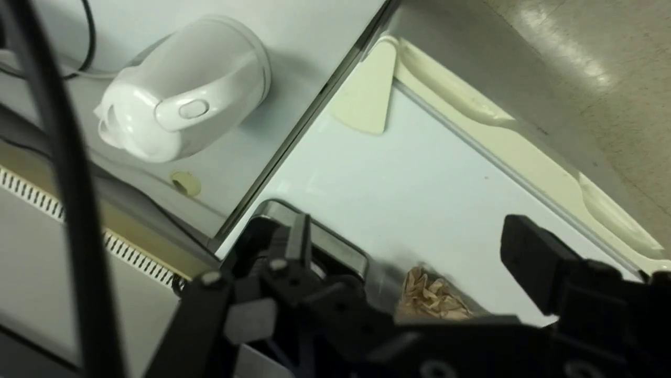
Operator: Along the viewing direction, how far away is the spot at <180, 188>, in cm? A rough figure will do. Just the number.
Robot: 86
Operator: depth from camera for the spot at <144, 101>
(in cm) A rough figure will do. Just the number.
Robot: 45
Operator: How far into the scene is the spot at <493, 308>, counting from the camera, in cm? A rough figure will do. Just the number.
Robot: 59
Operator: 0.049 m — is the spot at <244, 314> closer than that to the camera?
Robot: No
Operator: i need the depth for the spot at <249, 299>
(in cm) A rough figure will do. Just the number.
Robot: 11
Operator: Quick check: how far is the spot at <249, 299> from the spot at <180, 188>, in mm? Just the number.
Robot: 817
